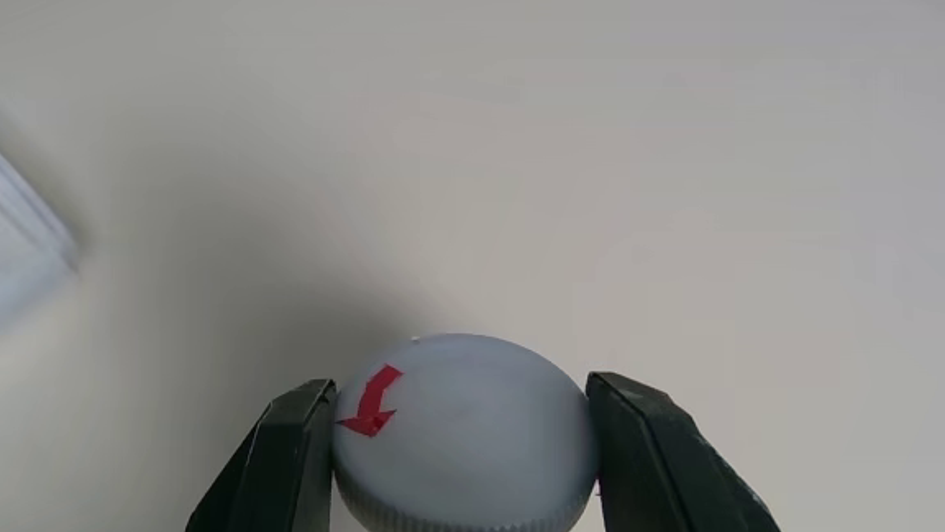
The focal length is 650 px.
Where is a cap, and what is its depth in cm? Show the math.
Position in the image: (463, 445)
Edge pixels: (333, 449), (594, 449)
Size in pixels = 594 - 333 = 261 px
True size ≈ 4.7 cm
Depth = focal length * true size / size in pixels = 650 * 4.7 / 261 = 11.7 cm
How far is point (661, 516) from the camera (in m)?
0.09
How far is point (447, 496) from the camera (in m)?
0.11
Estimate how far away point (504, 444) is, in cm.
11.4
